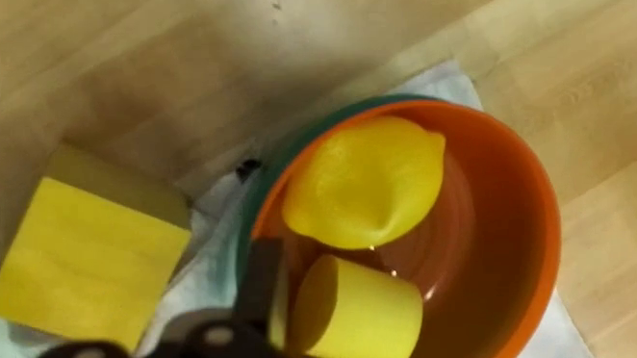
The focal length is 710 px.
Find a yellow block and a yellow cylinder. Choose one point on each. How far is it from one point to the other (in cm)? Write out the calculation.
Yellow block: pixel (90, 264), depth ≈ 23.5 cm
Yellow cylinder: pixel (364, 316), depth ≈ 26.0 cm
Offset across the image ≈ 9.4 cm
Depth offset = 26.0 - 23.5 = 2.5 cm
Straight-line distance = sqrt(offset across the image^2 + depth offset^2) = sqrt(9.4^2 + 2.5^2) = 9.7 cm
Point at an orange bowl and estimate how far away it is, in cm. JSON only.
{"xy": [508, 264], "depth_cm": 29.7}
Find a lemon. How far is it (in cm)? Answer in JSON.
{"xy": [370, 182], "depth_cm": 24.4}
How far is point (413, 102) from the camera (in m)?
0.24
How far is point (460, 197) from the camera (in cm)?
30.8
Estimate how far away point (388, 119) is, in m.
0.25
